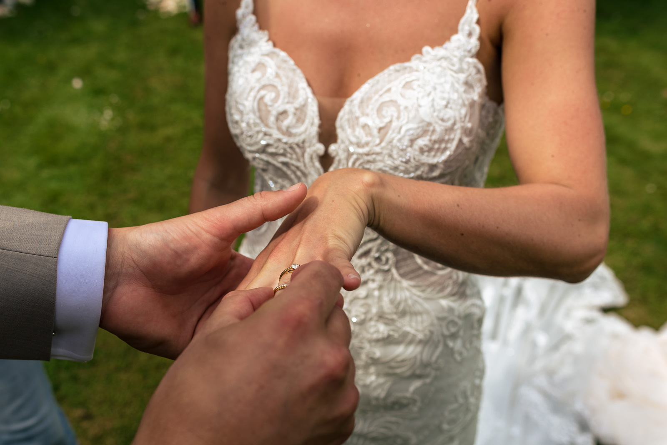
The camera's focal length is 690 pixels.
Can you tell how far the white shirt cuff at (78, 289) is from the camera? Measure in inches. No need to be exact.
Roughly 18 inches
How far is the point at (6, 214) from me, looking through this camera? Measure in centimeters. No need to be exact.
Roughly 44 centimeters
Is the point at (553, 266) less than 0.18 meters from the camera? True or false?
False
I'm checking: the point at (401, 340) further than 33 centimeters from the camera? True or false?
True
